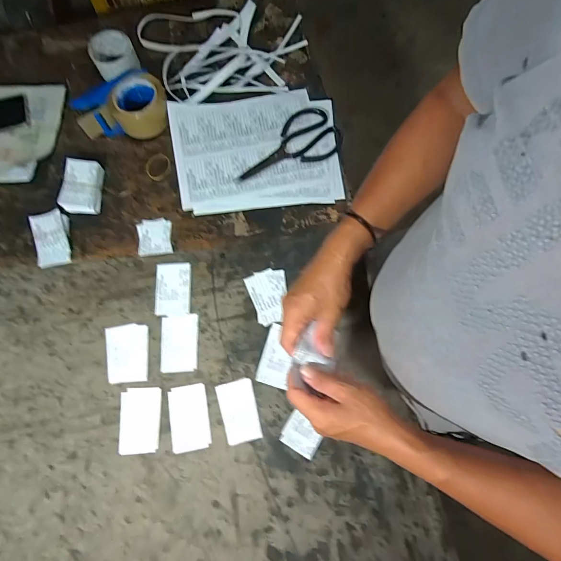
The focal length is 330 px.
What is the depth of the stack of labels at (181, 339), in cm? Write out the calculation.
Endpoints: (180, 315), (178, 372)
Actual size ≈ 9.5 cm
Apparent size = √((180 − 178)² + (372 − 315)²) = 57 px
Depth = focal length × actual size ÷ apparent size = 330 × 9.5 ÷ 57 = 55.0 cm
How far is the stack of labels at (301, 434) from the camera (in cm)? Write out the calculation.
Endpoints: (285, 423), (319, 446)
Actual size ≈ 6.3 cm
Apparent size = √((319 − 285)² + (446 − 423)²) = 41 px
Depth = focal length × actual size ÷ apparent size = 330 × 6.3 ÷ 41 = 50.7 cm
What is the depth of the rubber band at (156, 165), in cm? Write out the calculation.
Endpoints: (158, 153), (158, 181)
Actual size ≈ 5.3 cm
Apparent size = 181 − 153 = 28 px
Depth = focal length × actual size ÷ apparent size = 330 × 5.3 ÷ 28 = 62.5 cm
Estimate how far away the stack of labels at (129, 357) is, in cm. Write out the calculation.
Endpoints: (126, 324), (126, 383)
Actual size ≈ 9.7 cm
Apparent size = 383 − 324 = 59 px
Depth = focal length × actual size ÷ apparent size = 330 × 9.7 ÷ 59 = 54.3 cm
